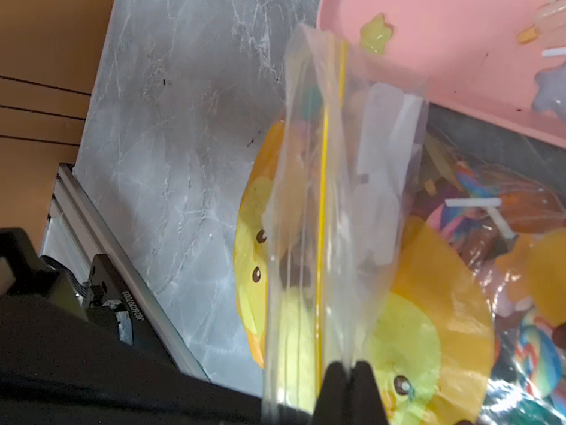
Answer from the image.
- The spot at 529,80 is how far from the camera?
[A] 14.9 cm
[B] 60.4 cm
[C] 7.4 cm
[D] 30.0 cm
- [A] 14.9 cm
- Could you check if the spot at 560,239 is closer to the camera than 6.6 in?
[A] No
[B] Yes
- [B] Yes
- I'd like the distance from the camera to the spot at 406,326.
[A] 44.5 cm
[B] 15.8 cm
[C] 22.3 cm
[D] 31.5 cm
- [B] 15.8 cm
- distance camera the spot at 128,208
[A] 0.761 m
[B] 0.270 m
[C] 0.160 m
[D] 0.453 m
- [D] 0.453 m
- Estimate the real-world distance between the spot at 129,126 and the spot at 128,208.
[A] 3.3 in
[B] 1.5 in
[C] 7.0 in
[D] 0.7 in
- [A] 3.3 in
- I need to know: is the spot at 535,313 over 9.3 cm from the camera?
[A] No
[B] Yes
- [B] Yes
